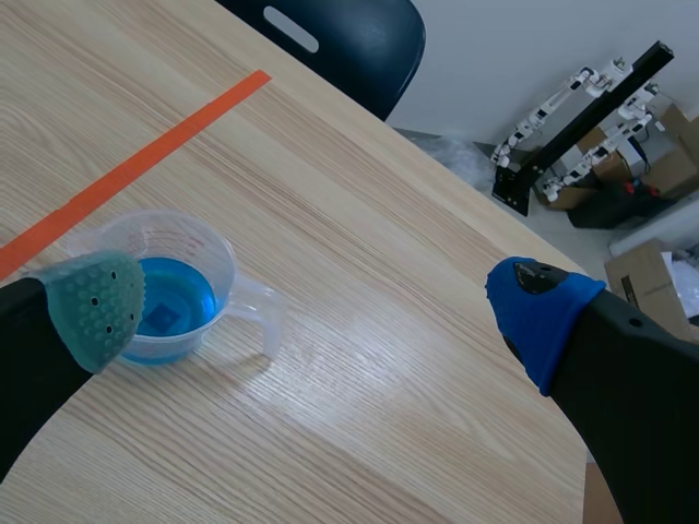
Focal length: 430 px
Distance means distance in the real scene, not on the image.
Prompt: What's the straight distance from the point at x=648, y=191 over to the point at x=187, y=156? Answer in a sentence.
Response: My estimate is 225 cm.

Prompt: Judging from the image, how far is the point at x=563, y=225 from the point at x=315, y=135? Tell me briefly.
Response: roughly 192 cm

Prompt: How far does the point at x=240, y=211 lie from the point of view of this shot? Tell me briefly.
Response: 42 cm or so.

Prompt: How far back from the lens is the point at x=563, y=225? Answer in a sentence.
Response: The point at x=563, y=225 sits about 211 cm away.

